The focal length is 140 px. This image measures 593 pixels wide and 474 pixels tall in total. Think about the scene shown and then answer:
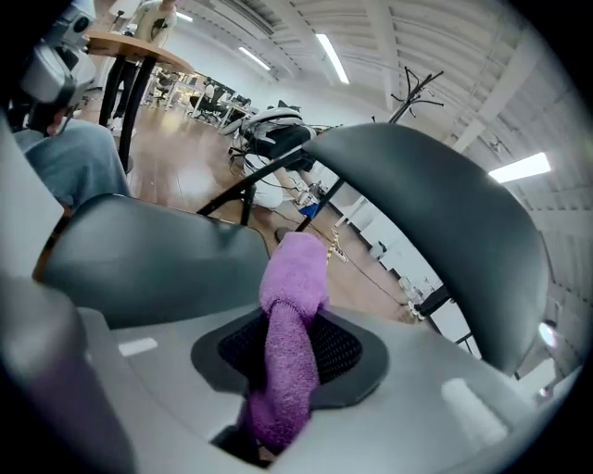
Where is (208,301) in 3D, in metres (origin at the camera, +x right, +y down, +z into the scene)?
(-0.115, 0.091, 0.159)

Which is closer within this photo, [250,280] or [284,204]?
[250,280]

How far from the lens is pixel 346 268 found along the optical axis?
144.1 cm

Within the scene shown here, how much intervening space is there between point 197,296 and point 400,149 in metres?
0.350

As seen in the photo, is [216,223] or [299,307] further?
[216,223]

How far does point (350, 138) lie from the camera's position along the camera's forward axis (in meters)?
0.208

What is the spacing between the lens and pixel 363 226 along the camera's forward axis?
113.01 inches

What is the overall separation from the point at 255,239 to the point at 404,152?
1.058 ft

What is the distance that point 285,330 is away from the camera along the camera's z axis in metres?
0.068

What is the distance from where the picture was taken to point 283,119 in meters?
0.825

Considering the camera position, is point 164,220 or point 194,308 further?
point 164,220

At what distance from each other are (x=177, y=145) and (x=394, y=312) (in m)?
3.341

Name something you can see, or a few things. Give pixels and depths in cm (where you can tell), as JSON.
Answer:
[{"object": "seat", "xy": [140, 259]}, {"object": "cloth", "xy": [288, 351], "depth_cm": 6.1}]

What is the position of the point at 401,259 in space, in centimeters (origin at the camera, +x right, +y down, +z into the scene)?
(214.3, 51.8, 237.2)

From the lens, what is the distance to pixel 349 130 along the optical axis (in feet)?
0.717

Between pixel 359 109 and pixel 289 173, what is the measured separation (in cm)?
303.5

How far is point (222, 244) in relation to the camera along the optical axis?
0.242 meters

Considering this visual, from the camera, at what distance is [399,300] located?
1.733 meters
